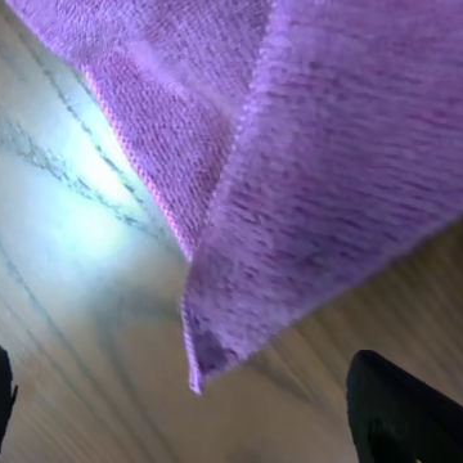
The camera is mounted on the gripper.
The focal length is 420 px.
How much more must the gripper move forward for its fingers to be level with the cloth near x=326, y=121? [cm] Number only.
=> 3.0
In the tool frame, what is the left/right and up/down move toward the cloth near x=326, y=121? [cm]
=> right: 3.6, then up: 5.3
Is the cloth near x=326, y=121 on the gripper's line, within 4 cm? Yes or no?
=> No.
